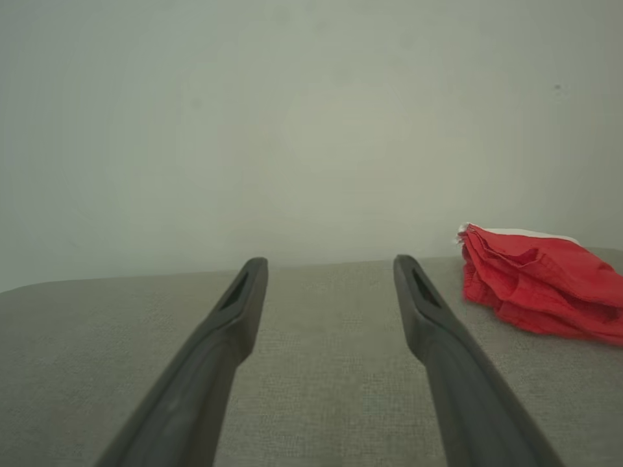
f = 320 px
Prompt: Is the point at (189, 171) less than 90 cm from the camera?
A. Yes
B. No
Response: A

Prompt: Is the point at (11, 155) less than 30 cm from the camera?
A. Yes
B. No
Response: B

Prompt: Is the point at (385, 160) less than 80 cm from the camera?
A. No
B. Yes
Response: B

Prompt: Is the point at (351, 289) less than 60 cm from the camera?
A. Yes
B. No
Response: A

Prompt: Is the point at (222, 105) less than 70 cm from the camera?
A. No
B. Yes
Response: B

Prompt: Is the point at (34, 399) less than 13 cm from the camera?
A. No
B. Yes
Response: A

